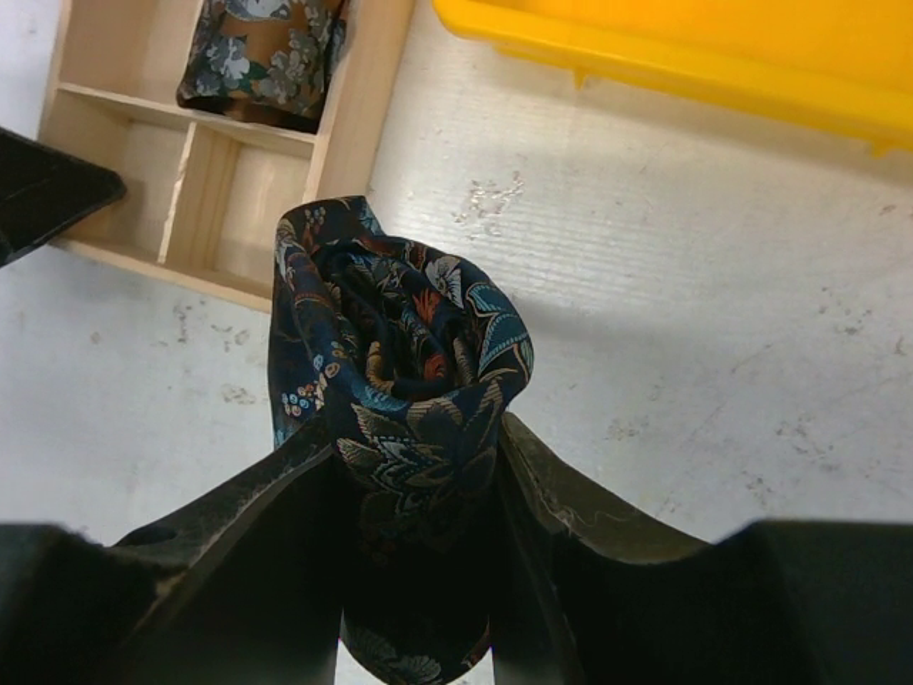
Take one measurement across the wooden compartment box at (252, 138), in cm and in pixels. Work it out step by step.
True size ≈ 16.7 cm
Edge pixels: (46, 101), (373, 161)
Size in pixels = sqrt((373 - 46)^2 + (161 - 101)^2) = 332 px
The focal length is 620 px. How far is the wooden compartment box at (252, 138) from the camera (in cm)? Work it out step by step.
Distance from the camera = focal length * true size / size in pixels = 620 * 16.7 / 332 = 31.2 cm
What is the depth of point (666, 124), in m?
0.28
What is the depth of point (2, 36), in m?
0.38
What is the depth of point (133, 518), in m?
0.37
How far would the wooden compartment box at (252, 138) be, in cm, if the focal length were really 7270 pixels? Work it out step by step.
Distance from the camera = focal length * true size / size in pixels = 7270 * 16.7 / 332 = 365.7 cm
